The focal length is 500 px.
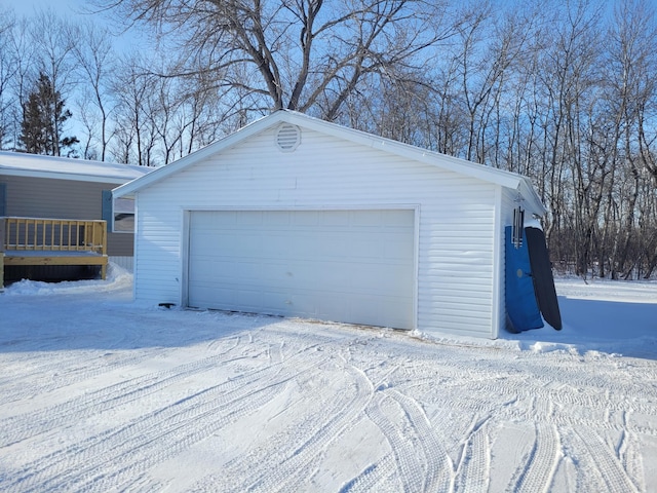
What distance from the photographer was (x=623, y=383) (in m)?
5.05

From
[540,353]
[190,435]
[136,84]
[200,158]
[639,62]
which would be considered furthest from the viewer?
[136,84]

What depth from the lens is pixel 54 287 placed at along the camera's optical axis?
38.5 feet

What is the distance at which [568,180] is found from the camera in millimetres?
23156

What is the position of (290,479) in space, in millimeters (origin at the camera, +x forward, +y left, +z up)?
(2918, 226, -1363)

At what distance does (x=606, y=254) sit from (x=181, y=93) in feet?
57.4

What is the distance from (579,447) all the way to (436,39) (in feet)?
58.7

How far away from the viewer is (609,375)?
536 cm

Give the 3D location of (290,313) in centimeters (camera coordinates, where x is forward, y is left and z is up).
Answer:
(855, 66, -116)

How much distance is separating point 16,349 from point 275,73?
16095 millimetres

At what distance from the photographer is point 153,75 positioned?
1816cm

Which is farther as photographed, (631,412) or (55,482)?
(631,412)

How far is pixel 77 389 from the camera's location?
4.44m

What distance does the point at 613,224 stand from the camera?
20.1 meters

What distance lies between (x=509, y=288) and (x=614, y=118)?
1607 cm

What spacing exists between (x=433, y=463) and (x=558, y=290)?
1267 centimetres

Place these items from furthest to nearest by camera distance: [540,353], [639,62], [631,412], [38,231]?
[639,62] > [38,231] > [540,353] > [631,412]

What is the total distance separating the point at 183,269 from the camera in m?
9.31

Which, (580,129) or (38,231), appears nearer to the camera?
(38,231)

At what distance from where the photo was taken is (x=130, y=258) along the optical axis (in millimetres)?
15023

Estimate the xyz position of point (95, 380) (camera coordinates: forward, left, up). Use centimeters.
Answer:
(472, 220, -127)

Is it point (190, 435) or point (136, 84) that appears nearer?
point (190, 435)

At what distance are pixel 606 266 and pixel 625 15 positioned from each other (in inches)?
388
